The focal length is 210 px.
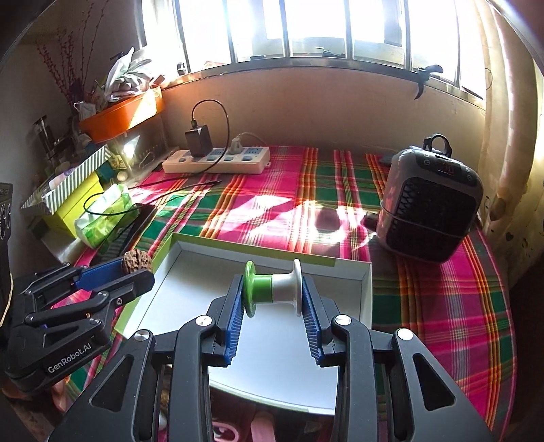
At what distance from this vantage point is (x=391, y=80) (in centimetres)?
30.7

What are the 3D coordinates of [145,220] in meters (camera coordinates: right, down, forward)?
(-0.213, -0.014, 0.312)

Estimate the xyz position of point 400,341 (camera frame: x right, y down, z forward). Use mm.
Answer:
(50, 43, 60)

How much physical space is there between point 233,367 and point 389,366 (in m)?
0.153

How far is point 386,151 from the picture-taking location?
414 millimetres

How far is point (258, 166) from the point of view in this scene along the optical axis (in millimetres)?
382

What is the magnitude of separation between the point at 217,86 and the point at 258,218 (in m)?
0.386

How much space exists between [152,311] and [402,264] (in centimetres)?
30.8

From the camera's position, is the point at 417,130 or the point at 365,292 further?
the point at 417,130

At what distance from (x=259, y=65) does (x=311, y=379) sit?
0.562 metres

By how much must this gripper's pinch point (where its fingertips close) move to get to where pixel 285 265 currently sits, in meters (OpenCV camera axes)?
(0.016, 0.003, 0.099)

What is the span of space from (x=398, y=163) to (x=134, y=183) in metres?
0.554

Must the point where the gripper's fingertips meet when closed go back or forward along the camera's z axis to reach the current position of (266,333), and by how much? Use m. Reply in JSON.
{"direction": "forward", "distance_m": 0.058}

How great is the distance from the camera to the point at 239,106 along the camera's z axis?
457mm

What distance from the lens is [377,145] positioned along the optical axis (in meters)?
0.417

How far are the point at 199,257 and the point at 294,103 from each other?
1.286 ft

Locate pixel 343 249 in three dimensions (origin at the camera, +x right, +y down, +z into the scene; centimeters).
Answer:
(9.1, 2.6, 25.0)

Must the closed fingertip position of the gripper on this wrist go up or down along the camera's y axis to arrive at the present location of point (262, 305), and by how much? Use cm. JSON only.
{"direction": "down", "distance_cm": 4.4}

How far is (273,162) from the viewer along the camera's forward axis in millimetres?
425

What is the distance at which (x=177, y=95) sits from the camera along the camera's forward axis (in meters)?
0.459

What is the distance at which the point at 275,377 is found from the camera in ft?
0.508

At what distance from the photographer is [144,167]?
495 mm

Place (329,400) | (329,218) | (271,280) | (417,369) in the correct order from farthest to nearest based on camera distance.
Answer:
1. (329,218)
2. (329,400)
3. (271,280)
4. (417,369)

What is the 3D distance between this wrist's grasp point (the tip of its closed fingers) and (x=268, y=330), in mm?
87

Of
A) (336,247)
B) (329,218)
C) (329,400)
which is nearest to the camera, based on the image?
(329,400)

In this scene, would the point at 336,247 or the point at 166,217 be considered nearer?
the point at 336,247

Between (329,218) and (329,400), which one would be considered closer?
(329,400)
